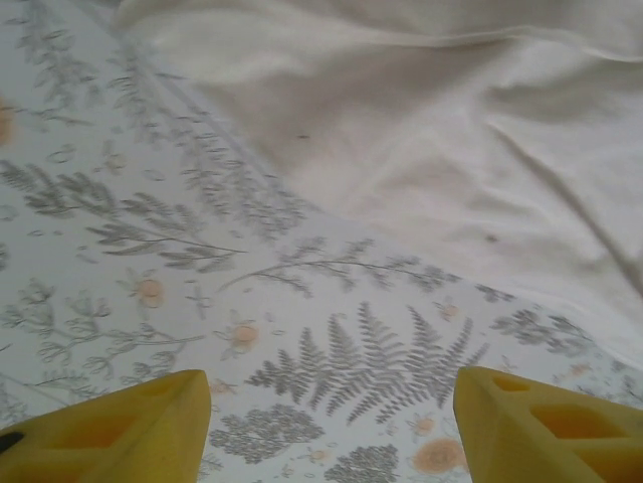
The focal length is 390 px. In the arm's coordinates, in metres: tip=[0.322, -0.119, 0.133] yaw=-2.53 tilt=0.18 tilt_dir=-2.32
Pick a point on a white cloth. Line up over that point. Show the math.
White cloth: pixel (472, 128)
Where the gripper would land: (287, 218)
Gap right in the image ~ 0.095 m
Gap up in the image ~ 0.041 m
Image right, in the arm's axes = (cos(yaw), sin(yaw)) = (cos(-2.53), sin(-2.53)) = (-0.819, -0.574)
Image up, in the arm's axes = (-sin(yaw), cos(yaw)) = (0.574, -0.819)
Move = gap right * image right + gap up * image up = 0.095 * (-0.819, -0.574) + 0.041 * (0.574, -0.819) = (-0.054, -0.088) m
Goal = tip + move = (0.322, -0.119) + (-0.054, -0.088) = (0.268, -0.207) m
Length of the move = sqrt((-0.054)**2 + (-0.088)**2) = 0.103 m
Lined up before moving (within 0.02 m)? 0.103 >= 0.02, so no
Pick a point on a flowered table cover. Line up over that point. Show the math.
Flowered table cover: pixel (159, 256)
Where the gripper would land: (287, 218)
Gap right in the image ~ -0.066 m
Gap up in the image ~ -0.016 m
Image right, in the arm's axes = (cos(yaw), sin(yaw)) = (cos(-2.53), sin(-2.53)) = (-0.819, -0.574)
Image up, in the arm's axes = (-sin(yaw), cos(yaw)) = (0.574, -0.819)
Move = gap right * image right + gap up * image up = -0.066 * (-0.819, -0.574) + (-0.016) * (0.574, -0.819) = (0.045, 0.051) m
Goal = tip + move = (0.322, -0.119) + (0.045, 0.051) = (0.367, -0.068) m
Length of the move = sqrt(0.045**2 + 0.051**2) = 0.068 m
Lined up before moving (within 0.02 m)? 0.068 >= 0.02, so no
